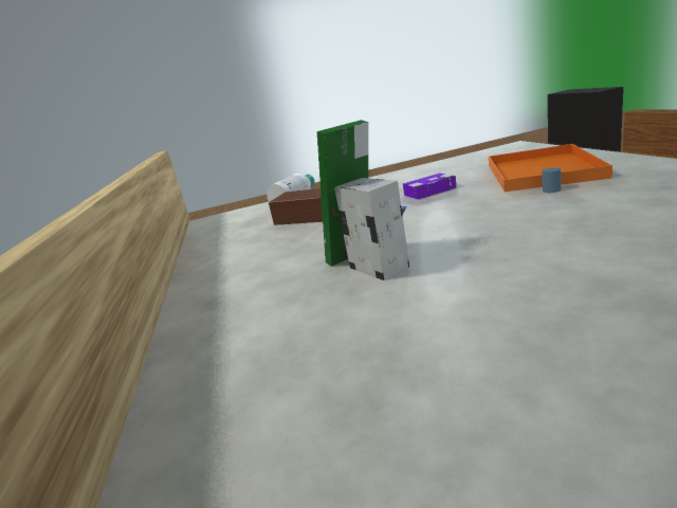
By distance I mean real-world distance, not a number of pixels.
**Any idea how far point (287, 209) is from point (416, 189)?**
227 millimeters

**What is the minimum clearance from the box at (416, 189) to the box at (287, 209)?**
125 millimeters

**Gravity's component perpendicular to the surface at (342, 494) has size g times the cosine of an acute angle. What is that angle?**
0 deg

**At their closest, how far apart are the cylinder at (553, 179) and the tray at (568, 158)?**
11 millimeters

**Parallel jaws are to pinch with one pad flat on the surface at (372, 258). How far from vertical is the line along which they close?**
90 deg

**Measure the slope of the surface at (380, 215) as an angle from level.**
90 deg

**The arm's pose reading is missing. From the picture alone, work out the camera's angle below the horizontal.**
21 deg

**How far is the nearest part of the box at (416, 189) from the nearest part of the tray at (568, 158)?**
72 millimeters

